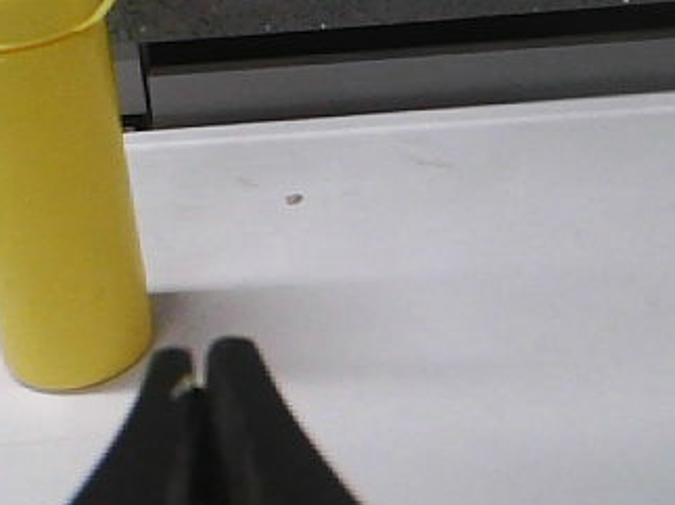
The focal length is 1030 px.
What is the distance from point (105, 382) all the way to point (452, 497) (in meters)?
0.140

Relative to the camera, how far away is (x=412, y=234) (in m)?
0.495

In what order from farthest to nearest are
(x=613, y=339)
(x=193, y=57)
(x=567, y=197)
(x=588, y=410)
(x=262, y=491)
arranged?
(x=193, y=57) > (x=567, y=197) > (x=613, y=339) > (x=588, y=410) > (x=262, y=491)

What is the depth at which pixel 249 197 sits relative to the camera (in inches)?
20.87

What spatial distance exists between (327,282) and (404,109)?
0.601 ft

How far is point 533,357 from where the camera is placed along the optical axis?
1.376 feet

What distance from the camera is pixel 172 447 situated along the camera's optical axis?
0.293 ft

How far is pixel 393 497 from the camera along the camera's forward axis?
36.1 centimetres

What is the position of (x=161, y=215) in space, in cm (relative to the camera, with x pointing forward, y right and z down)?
(51.7, -8.9, -1.8)

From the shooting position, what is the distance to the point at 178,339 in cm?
43.1

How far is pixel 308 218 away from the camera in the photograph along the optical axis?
510mm

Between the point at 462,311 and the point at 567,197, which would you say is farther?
the point at 567,197

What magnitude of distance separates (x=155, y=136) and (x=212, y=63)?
55 mm

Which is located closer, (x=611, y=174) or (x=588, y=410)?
(x=588, y=410)

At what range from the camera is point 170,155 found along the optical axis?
571 millimetres

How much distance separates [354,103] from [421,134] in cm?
5.2

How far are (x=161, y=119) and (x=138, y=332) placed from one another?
225mm

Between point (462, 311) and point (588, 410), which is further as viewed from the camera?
point (462, 311)

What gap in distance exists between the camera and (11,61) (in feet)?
1.059

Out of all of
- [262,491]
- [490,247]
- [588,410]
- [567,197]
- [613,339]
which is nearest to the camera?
[262,491]

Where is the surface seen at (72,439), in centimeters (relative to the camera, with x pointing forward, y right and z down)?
(38.4, -9.9, 7.0)

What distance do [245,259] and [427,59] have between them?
18.7 cm

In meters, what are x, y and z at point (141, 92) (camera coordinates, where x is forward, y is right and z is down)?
(0.600, -0.116, -0.095)
